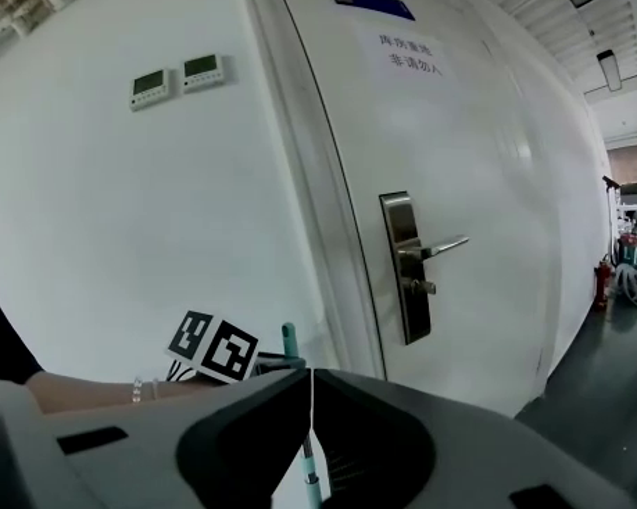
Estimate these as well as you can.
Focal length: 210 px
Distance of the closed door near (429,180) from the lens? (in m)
The depth is 0.435 m.

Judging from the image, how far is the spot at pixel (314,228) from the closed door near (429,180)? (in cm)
About 30.0 cm.

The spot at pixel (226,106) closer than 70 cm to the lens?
yes

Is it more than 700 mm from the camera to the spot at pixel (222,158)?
no

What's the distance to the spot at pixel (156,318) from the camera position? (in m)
0.308 m.

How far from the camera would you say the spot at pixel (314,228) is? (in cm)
I'd estimate 35.2 cm.

